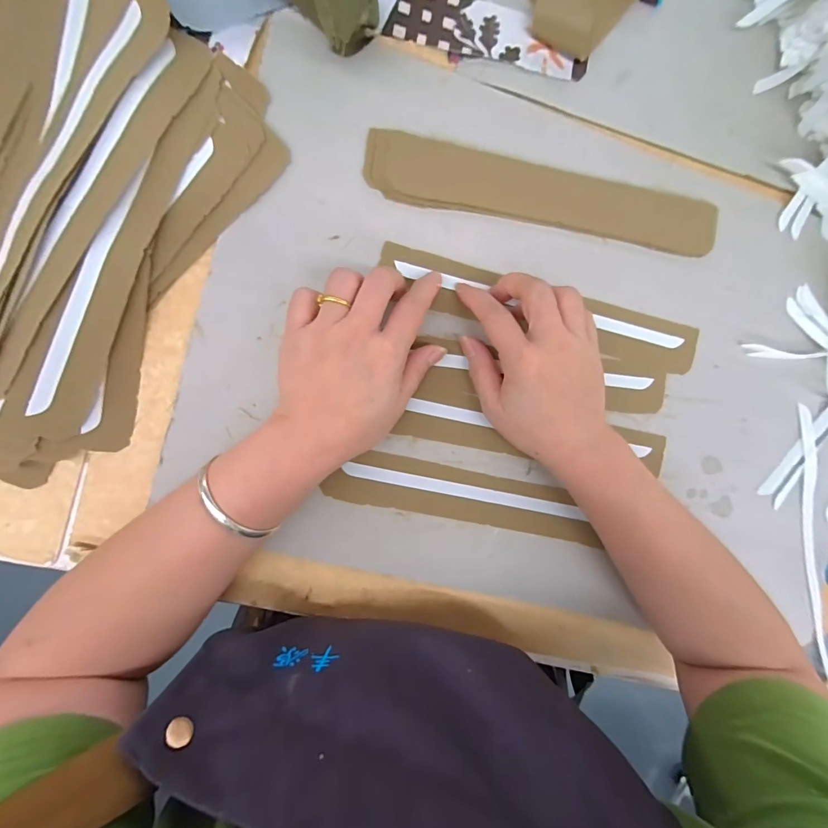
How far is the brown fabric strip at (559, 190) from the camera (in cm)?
30.9
